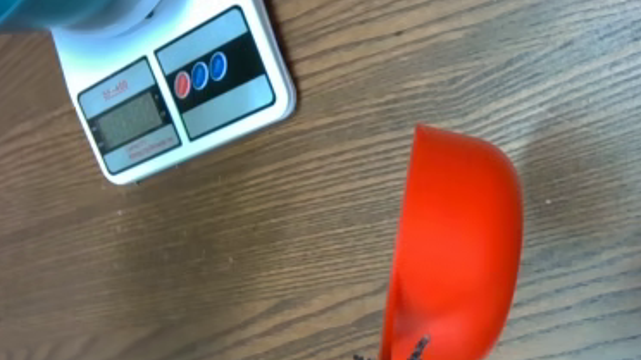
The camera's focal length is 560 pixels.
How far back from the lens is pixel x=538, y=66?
0.244 m
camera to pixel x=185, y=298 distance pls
0.378 m
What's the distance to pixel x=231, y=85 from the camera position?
0.317 m
